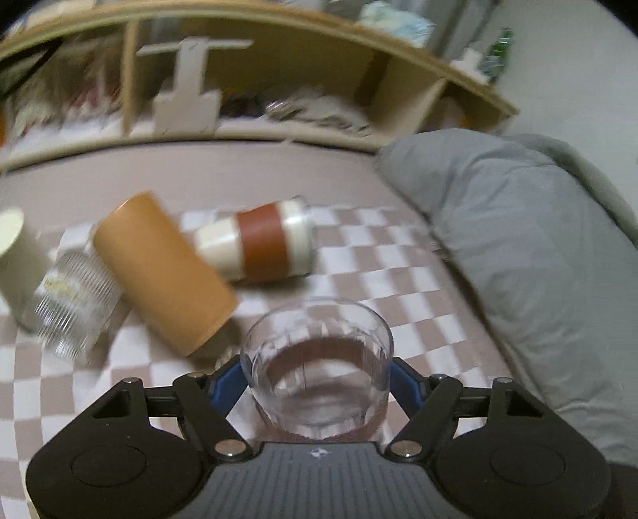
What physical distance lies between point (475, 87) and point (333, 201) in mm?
557

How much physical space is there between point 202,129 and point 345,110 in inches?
14.55

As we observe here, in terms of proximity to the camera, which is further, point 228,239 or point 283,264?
point 283,264

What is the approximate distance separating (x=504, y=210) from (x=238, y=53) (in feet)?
2.376

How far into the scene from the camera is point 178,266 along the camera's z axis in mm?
199

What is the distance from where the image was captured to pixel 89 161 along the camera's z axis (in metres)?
0.398

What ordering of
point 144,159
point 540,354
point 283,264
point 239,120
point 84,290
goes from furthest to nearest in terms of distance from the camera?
point 239,120, point 144,159, point 540,354, point 283,264, point 84,290

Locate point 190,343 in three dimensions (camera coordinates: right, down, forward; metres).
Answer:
(-0.095, 0.040, 0.206)

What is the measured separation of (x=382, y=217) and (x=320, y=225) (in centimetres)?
11.0

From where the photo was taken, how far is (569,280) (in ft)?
1.201

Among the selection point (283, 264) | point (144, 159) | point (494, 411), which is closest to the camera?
point (494, 411)

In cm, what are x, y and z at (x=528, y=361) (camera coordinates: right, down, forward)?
(36.2, 12.3, 41.1)

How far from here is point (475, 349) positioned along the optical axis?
0.477m

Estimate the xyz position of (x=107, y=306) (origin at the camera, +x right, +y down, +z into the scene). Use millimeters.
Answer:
(-178, 14, 206)

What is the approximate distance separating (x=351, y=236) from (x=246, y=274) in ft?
0.544

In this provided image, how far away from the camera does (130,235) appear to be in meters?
0.179

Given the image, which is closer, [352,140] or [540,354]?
[540,354]

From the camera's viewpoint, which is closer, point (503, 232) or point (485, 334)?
point (503, 232)

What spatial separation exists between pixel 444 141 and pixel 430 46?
20.37 inches

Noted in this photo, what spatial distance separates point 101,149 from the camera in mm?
430

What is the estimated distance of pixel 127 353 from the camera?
0.734ft

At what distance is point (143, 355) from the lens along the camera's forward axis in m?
0.229

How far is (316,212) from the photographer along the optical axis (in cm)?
39.5
